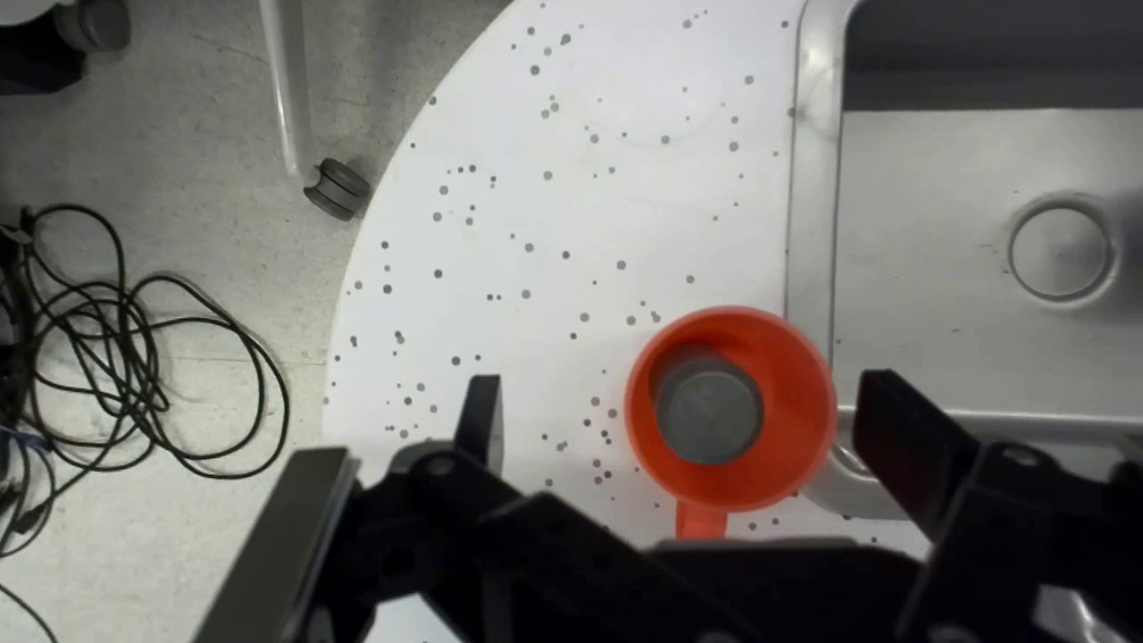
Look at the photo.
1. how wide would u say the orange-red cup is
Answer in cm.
6 centimeters.
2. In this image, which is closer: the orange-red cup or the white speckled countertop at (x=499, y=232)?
The orange-red cup.
